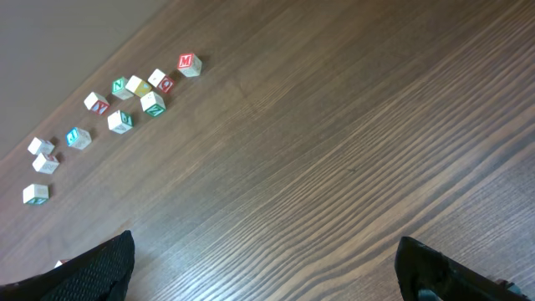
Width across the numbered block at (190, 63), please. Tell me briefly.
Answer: I'd say 4cm.
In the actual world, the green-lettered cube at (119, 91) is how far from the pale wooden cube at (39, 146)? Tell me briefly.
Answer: I'd say 22cm.
